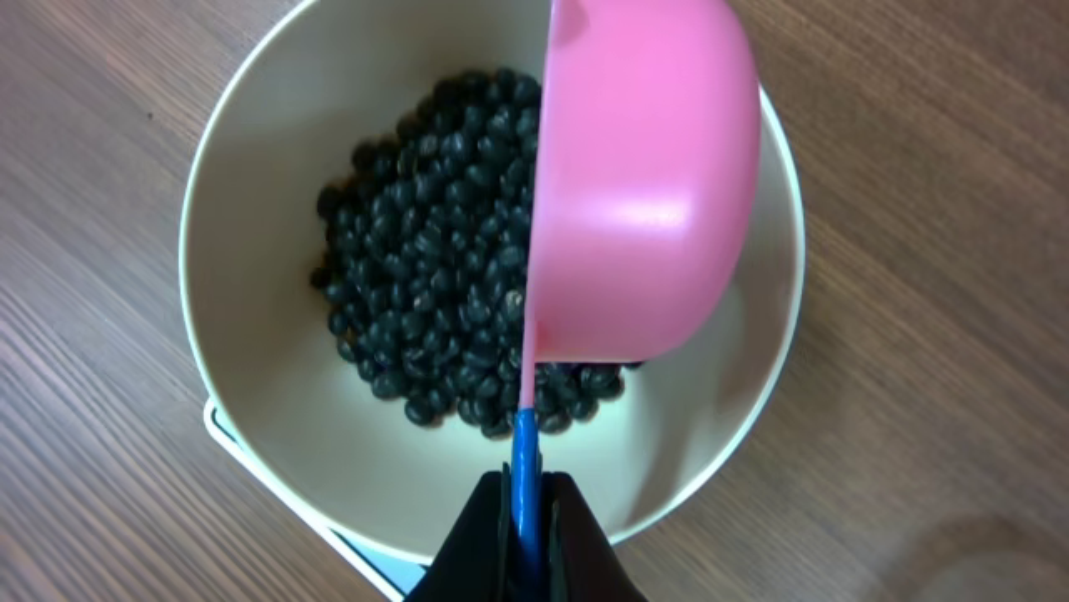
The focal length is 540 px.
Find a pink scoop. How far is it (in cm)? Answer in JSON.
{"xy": [652, 102], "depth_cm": 8.9}
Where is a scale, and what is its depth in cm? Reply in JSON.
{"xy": [391, 574], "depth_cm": 23.1}
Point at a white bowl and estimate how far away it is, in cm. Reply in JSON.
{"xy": [343, 67], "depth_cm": 16.9}
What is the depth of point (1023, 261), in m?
0.22
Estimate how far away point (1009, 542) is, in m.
0.22
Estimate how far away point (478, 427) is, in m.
0.20
